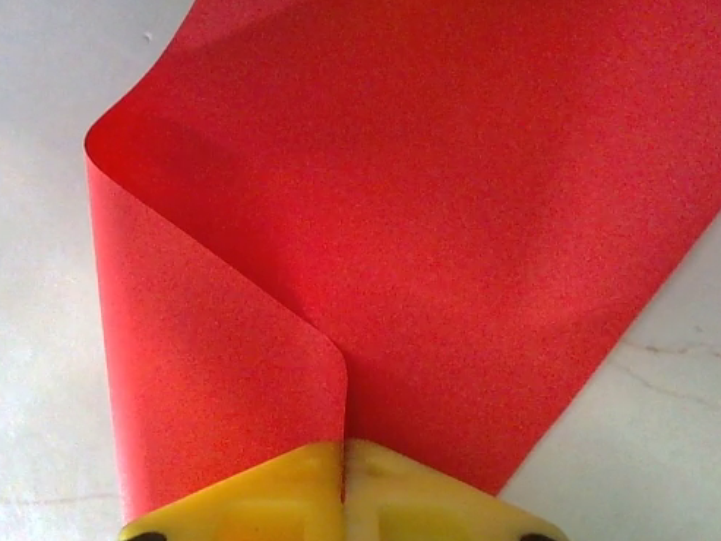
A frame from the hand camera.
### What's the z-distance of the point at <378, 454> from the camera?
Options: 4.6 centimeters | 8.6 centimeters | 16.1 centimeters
8.6 centimeters

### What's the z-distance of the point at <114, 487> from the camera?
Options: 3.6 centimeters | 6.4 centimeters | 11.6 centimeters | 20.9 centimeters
11.6 centimeters

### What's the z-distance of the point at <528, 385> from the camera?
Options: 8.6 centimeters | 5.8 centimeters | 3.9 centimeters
8.6 centimeters

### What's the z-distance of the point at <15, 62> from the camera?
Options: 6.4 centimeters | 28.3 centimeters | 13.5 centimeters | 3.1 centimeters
13.5 centimeters

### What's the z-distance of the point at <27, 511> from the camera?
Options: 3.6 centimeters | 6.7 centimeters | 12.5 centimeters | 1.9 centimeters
12.5 centimeters

